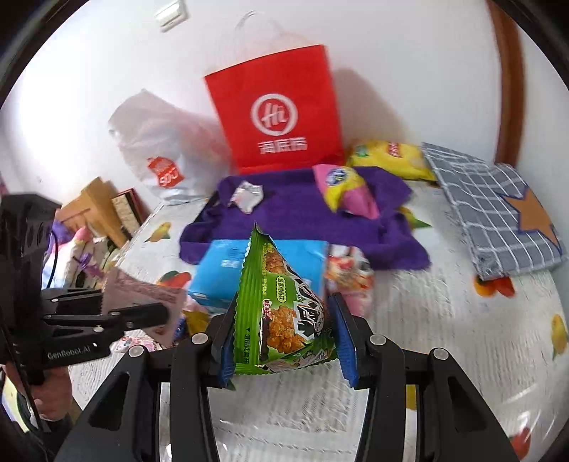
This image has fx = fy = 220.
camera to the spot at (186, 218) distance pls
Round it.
Depth: 0.45 meters.
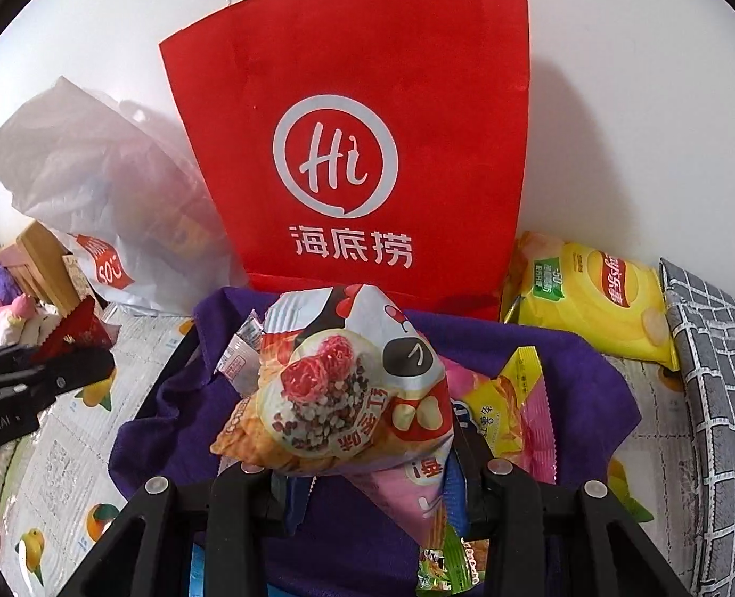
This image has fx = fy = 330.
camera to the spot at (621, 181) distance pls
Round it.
Depth: 0.23 meters.
